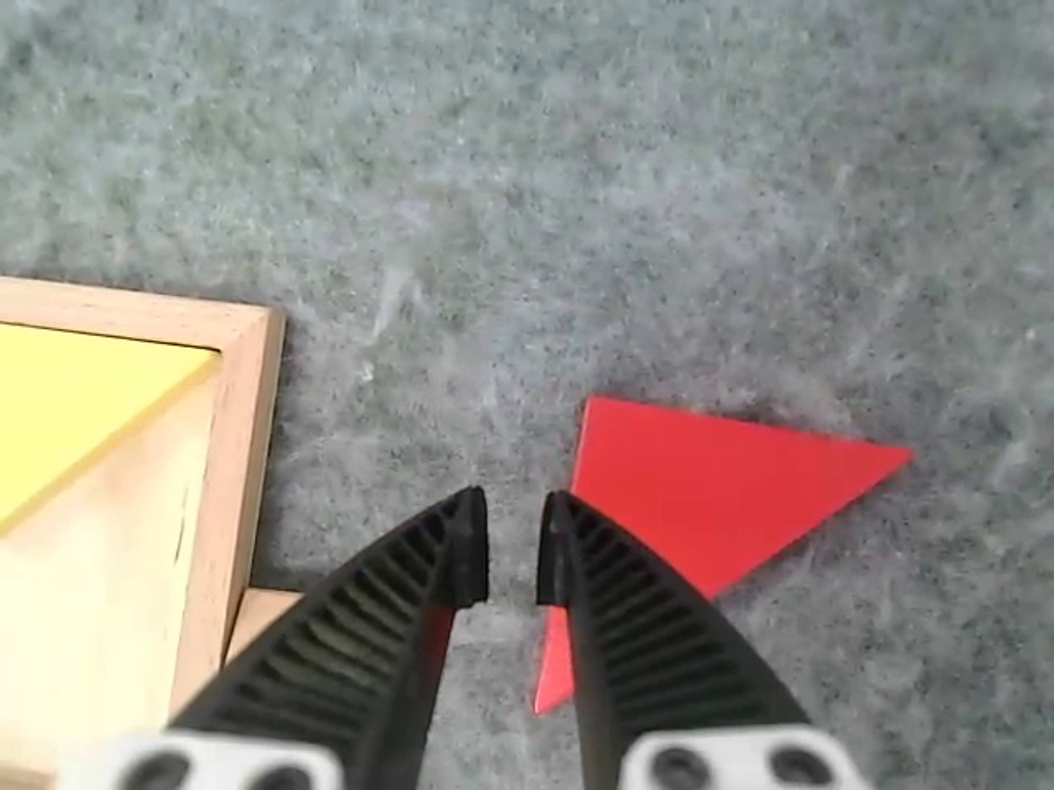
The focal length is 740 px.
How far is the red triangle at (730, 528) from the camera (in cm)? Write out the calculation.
Real size: about 3.5 cm
Opposite edges: (720, 590), (749, 423)
Apparent size = sqrt((749 - 720)^2 + (590 - 423)^2) = 169 px
Depth = focal length * real size / apparent size = 740 * 3.5 / 169 = 15.3 cm
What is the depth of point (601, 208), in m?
0.169
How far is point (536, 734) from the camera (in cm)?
16.1
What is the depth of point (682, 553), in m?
0.155
